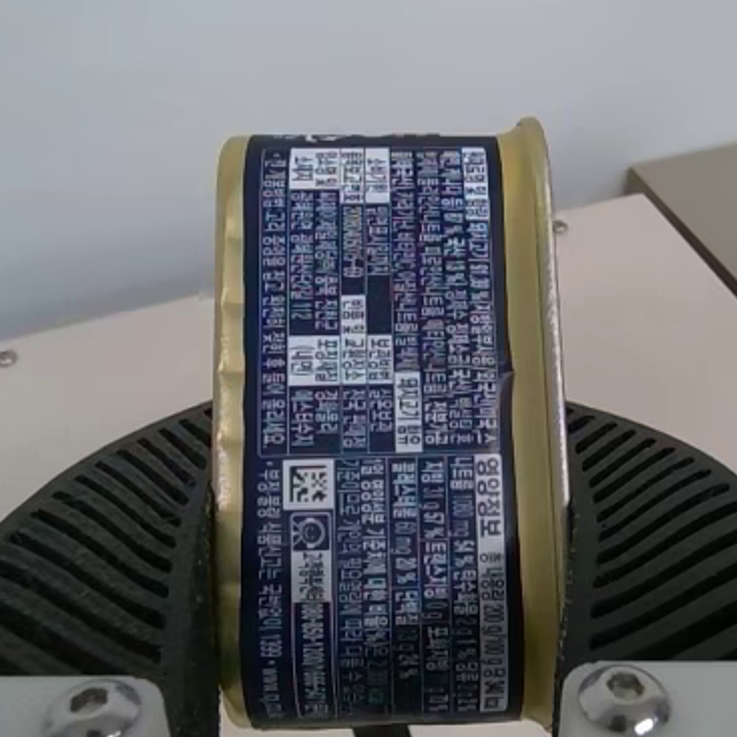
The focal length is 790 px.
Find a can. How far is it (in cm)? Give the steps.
Location: (386, 438)
Opposite edges: (384, 137), (393, 723)
Apparent size = sqrt((393 - 384)^2 + (723 - 137)^2) = 586 px
Actual size ≈ 7.7 cm
Distance = focal length * actual size / apparent size = 790 * 7.7 / 586 = 10.4 cm
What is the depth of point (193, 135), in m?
0.522
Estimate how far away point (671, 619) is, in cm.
8.1
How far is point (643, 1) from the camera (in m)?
0.565
